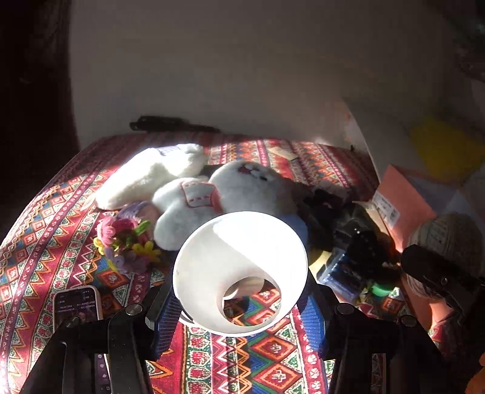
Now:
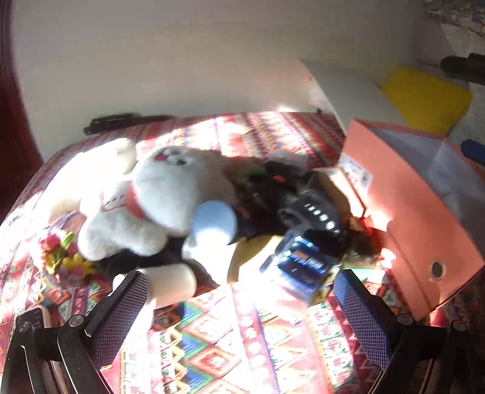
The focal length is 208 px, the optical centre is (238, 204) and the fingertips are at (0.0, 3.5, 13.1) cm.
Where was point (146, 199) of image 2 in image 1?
[234, 204]
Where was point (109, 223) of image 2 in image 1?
[194, 219]
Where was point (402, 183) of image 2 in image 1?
[421, 223]
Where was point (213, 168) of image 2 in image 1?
[287, 188]
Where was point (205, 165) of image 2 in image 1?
[282, 185]
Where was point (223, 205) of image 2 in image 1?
[298, 220]
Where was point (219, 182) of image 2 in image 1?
[289, 200]
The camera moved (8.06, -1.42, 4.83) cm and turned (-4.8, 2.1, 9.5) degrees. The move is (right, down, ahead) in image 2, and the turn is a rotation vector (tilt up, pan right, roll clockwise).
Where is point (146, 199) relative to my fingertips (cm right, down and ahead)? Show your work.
Match in image 1: (234, 204)
Lens distortion: too large to triangulate
Depth: about 21.2 cm
Right of the camera: about -10.1 cm
Down from the camera: about -0.6 cm
From the fingertips = (right, down, depth) - fingertips = (-10.1, -0.6, 21.2) - (0.0, 3.5, 13.1) = (-10.1, -4.1, 8.1) cm
Would closing now pinch that exact spot? no
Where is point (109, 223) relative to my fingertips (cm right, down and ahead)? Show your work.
Match in image 1: (194, 219)
Lens distortion: too large to triangulate
Depth: about 19.3 cm
Right of the camera: about -14.0 cm
Down from the camera: about 2.0 cm
From the fingertips = (right, down, depth) - fingertips = (-14.0, 2.0, 19.3) - (0.0, 3.5, 13.1) = (-14.0, -1.5, 6.2) cm
Would closing now pinch that exact spot? no
